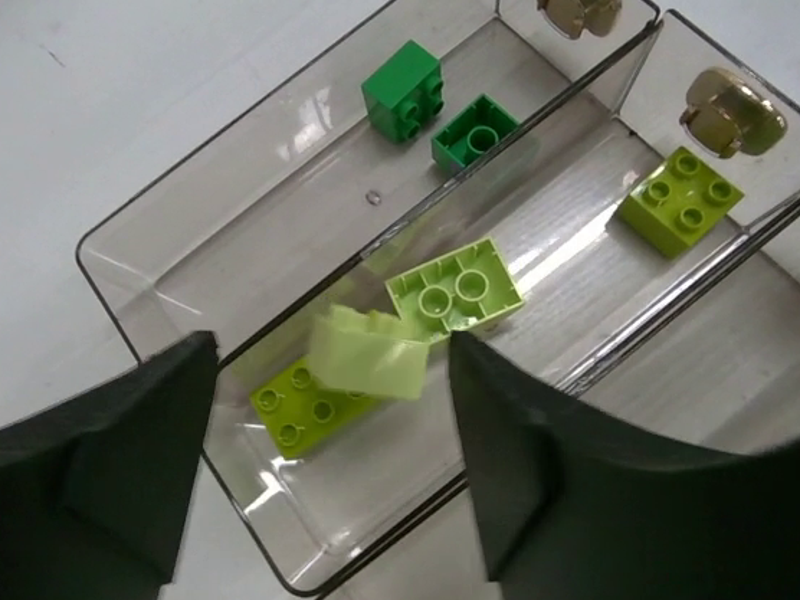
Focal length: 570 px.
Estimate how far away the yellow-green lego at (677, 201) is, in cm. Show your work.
Actual size ~ 3.0 cm
Edges: (651, 175), (707, 231)
Apparent size = sqrt((707 - 651)**2 + (231 - 175)**2) = 79 px
Distance from the camera = focal length * actual size / apparent size = 570 * 3.0 / 79 = 21.6 cm
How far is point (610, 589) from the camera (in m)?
0.061
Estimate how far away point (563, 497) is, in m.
0.068
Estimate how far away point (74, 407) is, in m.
0.093
